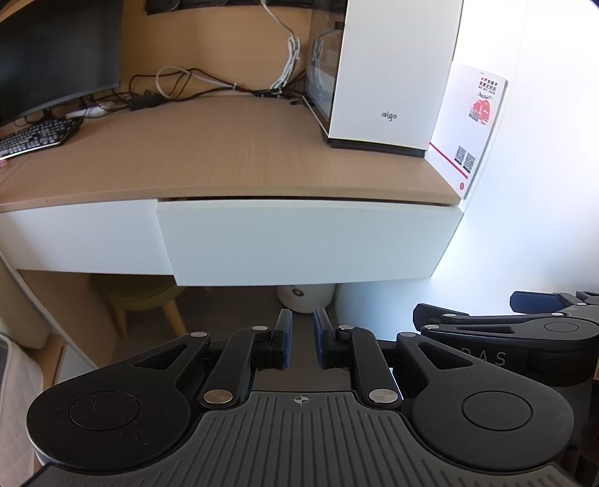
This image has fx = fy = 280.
[request] State how much farther from the camera point x=189, y=305 is than point x=90, y=144. No need to be exact. Reply in plain English.
[reply] Point x=189, y=305 is farther by 0.68 m.
[request] From this vantage point, how far off is point x=483, y=45? No need to be exact. Reply in plain English.
[reply] Maybe 0.24 m.
[request] Does point x=369, y=136 lie beyond 0.21 m of the camera? Yes or no?
[reply] yes
[request] Please compare point x=105, y=64 and point x=462, y=73 and say which is nearer to the camera. Reply in plain English.
[reply] That would be point x=462, y=73.
[request] What's the z-distance of point x=216, y=322 from the camera? No need to be exact. Reply in plain English.
[reply] Somewhere near 1.08 m.
[request] Work out how far point x=369, y=136 is from point x=105, y=64. No need to be exact. Reply in plain English.
[reply] About 0.72 m.
[request] Say how far point x=90, y=144 is from point x=216, y=322. No need to be exact. Reply in plain English.
[reply] About 0.83 m, straight-line.
